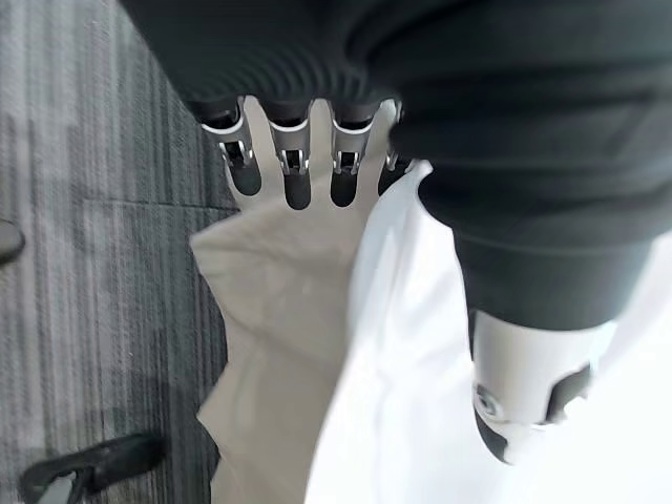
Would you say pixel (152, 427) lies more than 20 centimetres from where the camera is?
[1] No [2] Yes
2
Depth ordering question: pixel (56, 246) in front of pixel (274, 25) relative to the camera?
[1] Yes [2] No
2
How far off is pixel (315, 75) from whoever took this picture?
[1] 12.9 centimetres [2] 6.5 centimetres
2
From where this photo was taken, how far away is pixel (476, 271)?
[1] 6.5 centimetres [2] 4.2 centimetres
1
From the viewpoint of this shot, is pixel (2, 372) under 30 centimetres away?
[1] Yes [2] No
2
